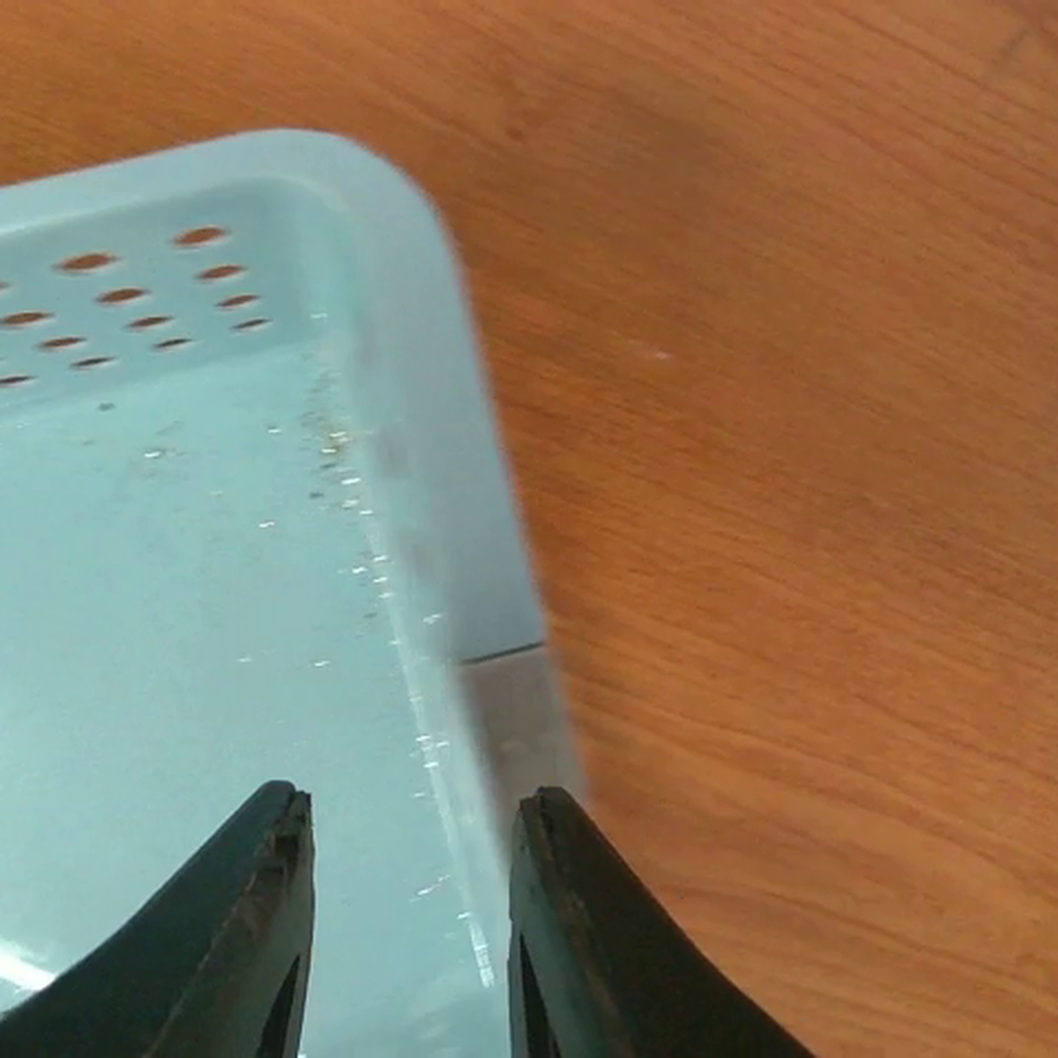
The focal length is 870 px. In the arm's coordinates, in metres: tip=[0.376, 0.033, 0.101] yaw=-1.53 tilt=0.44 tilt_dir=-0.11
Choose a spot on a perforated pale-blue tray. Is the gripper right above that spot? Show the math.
Perforated pale-blue tray: pixel (111, 512)
Going straight down, the gripper lands at: (397, 658)
Offset right in the picture ≈ -0.060 m
Offset up in the picture ≈ 0.031 m
Picture right, in the arm's axes = (cos(yaw), sin(yaw)) = (cos(-1.53), sin(-1.53)) = (0.041, -0.999)
Picture up, in the arm's axes = (-sin(yaw), cos(yaw)) = (0.999, 0.041)
Move = offset right × picture right + offset up × picture up = -0.060 × (0.041, -0.999) + 0.031 × (0.999, 0.041) = (0.029, 0.061) m
New position = tip + move = (0.376, 0.033) + (0.029, 0.061) = (0.405, 0.094) m
Distance to move = √(0.029² + 0.061²) = 0.068 m
Lined up (within 0.02 m)? 0.068 ≥ 0.02, so no
